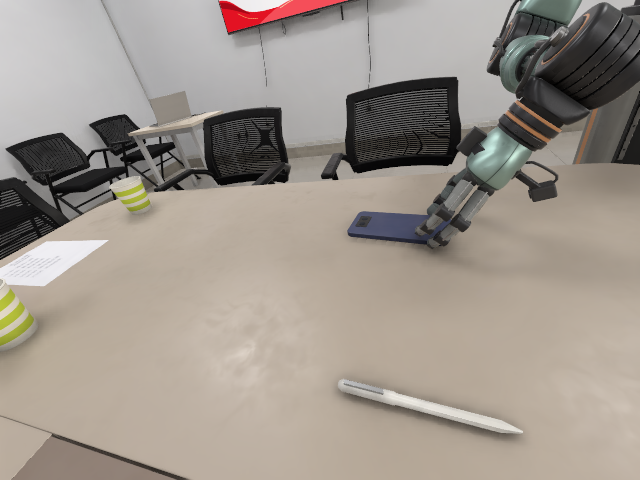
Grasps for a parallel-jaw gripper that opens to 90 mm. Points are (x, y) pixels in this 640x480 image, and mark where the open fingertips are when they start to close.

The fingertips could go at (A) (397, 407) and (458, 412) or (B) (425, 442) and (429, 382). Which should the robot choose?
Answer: B

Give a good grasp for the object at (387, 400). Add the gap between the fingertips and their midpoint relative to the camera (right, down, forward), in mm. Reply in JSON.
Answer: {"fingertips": [[419, 428], [421, 390]], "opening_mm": 31, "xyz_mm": [85, 142, 237]}

